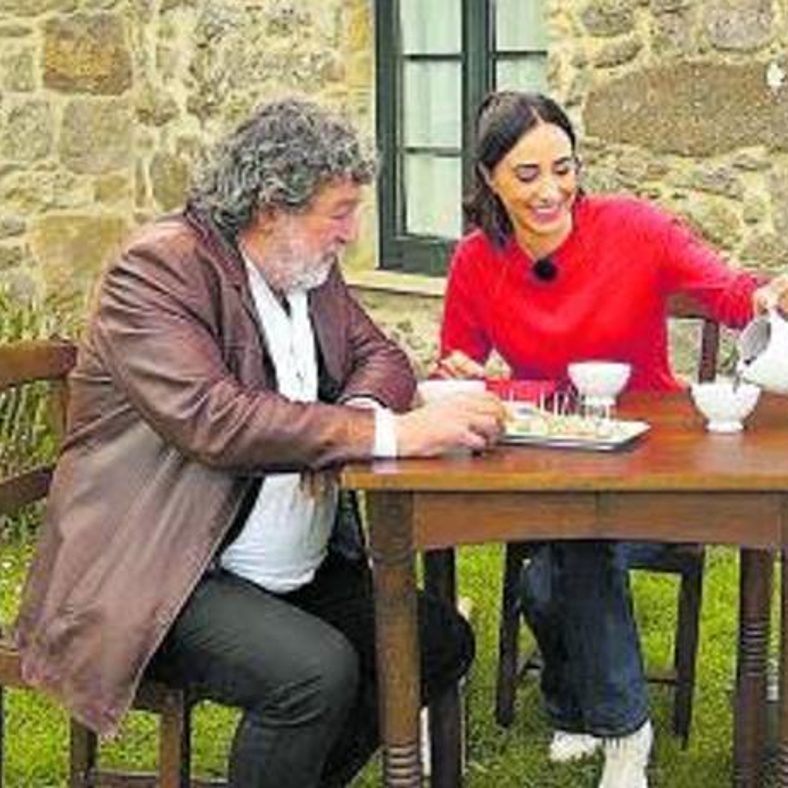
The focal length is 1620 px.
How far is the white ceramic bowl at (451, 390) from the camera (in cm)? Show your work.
Edges: (417, 394), (485, 382)
Actual size ≈ 11.7 cm
Size in pixels = sqrt((485 - 417)^2 + (394 - 382)^2) = 69 px
Distance from the camera = focal length * actual size / size in pixels = 1620 * 11.7 / 69 = 274.7 cm
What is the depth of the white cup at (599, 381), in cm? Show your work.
Edges: (567, 374), (632, 374)
Actual size ≈ 11.6 cm
Size in pixels = 632 - 567 = 65 px
Distance from the camera = focal length * actual size / size in pixels = 1620 * 11.6 / 65 = 289.1 cm
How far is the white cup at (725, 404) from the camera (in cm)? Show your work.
Edges: (689, 392), (761, 392)
Actual size ≈ 12.6 cm
Size in pixels = 761 - 689 = 72 px
Distance from the camera = focal length * actual size / size in pixels = 1620 * 12.6 / 72 = 283.5 cm
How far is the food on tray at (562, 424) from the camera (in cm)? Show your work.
Edges: (505, 420), (620, 427)
Actual size ≈ 19.3 cm
Size in pixels = sqrt((620 - 505)^2 + (427 - 420)^2) = 115 px
Distance from the camera = focal length * actual size / size in pixels = 1620 * 19.3 / 115 = 271.9 cm
